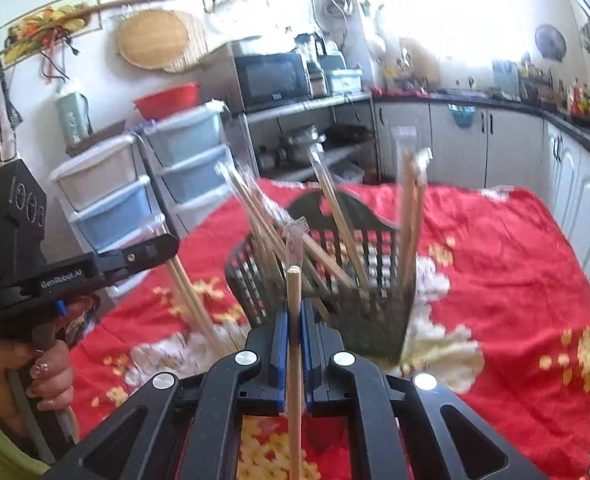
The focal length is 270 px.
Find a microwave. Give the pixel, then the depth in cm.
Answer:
(272,74), 103.1 cm

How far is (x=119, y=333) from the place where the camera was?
0.340 meters

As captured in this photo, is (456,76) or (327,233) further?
(456,76)

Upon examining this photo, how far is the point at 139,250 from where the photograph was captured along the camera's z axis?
6.13 inches

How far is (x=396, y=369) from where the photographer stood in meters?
0.225

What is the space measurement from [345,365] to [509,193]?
0.628 metres

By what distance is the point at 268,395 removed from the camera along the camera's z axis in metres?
0.066

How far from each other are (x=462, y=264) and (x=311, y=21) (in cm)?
211.9

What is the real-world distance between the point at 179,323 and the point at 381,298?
29.2 cm

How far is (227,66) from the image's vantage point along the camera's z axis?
0.936 metres

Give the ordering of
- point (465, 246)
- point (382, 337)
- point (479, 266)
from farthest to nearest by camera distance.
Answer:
point (465, 246)
point (479, 266)
point (382, 337)

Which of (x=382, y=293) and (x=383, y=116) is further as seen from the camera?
(x=383, y=116)

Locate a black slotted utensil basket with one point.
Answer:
(339, 268)

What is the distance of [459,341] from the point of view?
8.94 inches

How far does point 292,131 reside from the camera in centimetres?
144.0

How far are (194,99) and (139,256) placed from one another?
0.980m

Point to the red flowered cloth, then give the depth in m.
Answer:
[511, 268], 0.285 m

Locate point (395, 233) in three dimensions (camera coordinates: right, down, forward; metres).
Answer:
(0.098, -0.007, 0.244)

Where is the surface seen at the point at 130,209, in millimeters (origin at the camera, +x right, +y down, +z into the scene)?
(-584, -111, 807)

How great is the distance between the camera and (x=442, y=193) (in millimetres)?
517
